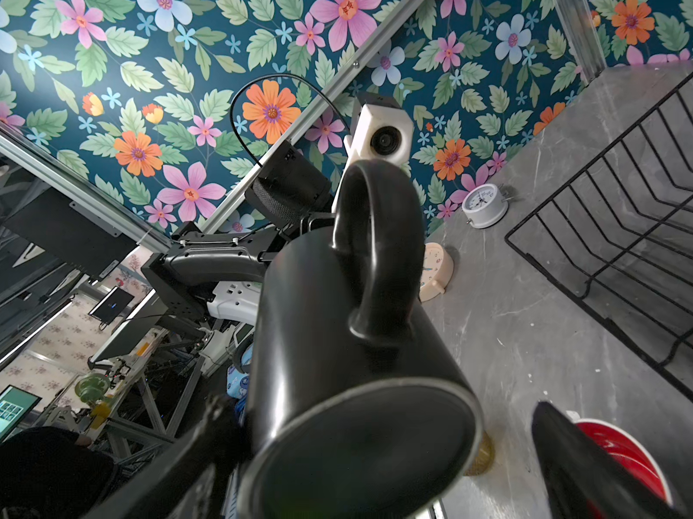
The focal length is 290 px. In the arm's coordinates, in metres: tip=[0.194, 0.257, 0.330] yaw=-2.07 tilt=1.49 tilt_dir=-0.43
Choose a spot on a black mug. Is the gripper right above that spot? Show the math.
Black mug: at (360, 347)
Going straight down, the gripper lands at: (380, 415)
Gap right in the image ≈ 0.012 m (measured parallel to the ground, though from here the point appears left of the landing spot)
Gap up in the image ≈ 0.005 m
Image right, in the arm's axes = (cos(yaw), sin(yaw)) = (cos(-2.07), sin(-2.07)) = (-0.479, -0.878)
Image up, in the arm's axes = (-sin(yaw), cos(yaw)) = (0.878, -0.479)
Move = gap right · image right + gap up · image up = 0.012 · (-0.479, -0.878) + 0.005 · (0.878, -0.479) = (-0.001, -0.013) m
Target = tip + move = (0.194, 0.257) + (-0.001, -0.013) = (0.193, 0.244) m
Distance to move = √((-0.001)² + (-0.013)²) = 0.013 m
Lined up (within 0.02 m)? 0.013 < 0.02, so yes
